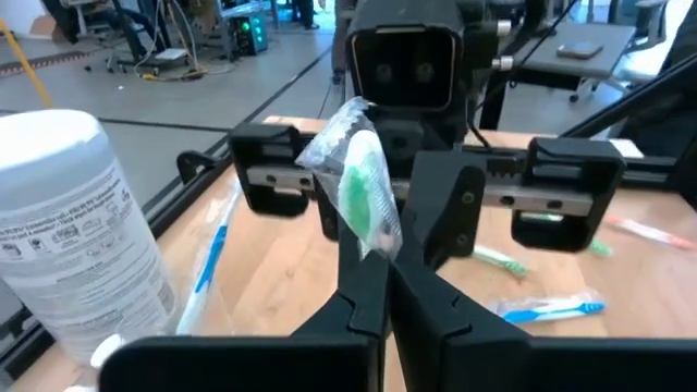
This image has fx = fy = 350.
The wrapped green toothbrush at (365,196) from the spot at pixel (546,173), distance (feet)?
0.3 feet
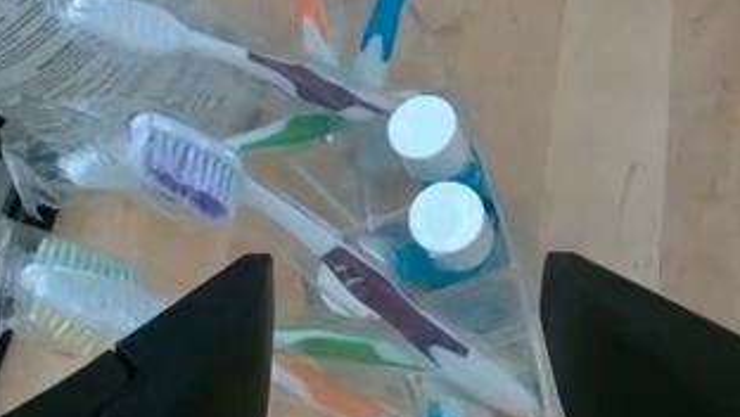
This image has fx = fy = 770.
The spot at pixel (321,181) from the spot at pixel (643,321), distance?
a) 0.2 feet b) 0.5 feet c) 1.7 feet d) 0.9 feet
d
